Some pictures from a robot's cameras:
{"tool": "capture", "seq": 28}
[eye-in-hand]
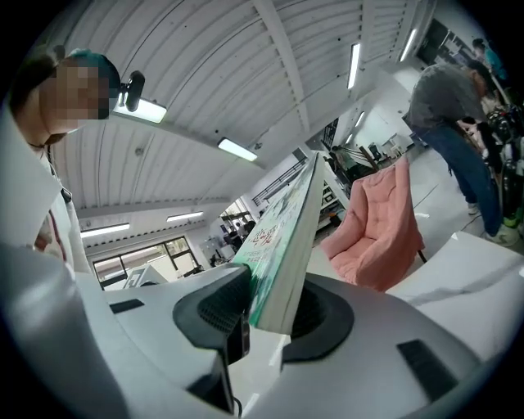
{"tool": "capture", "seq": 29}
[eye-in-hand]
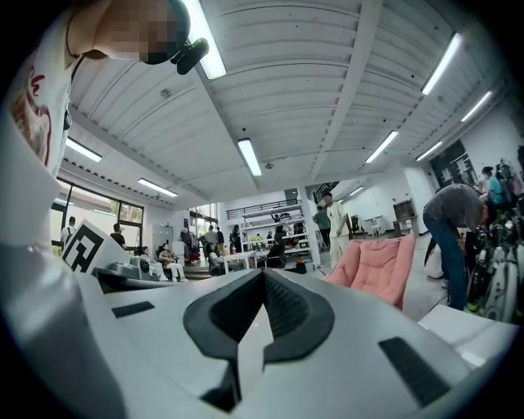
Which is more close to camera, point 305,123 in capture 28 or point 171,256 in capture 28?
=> point 305,123 in capture 28
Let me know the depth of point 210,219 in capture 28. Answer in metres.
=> 5.47 m
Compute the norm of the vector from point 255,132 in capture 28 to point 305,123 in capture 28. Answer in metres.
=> 1.59 m
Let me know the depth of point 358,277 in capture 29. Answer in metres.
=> 0.80 m
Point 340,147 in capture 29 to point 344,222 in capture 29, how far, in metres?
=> 1.98 m
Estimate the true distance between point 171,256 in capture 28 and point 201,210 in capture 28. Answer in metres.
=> 2.18 m
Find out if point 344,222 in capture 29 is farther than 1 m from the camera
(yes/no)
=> yes
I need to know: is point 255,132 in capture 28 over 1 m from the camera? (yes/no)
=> yes
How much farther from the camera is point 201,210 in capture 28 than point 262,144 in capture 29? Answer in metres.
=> 2.00 m
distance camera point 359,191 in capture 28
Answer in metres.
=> 0.92 m
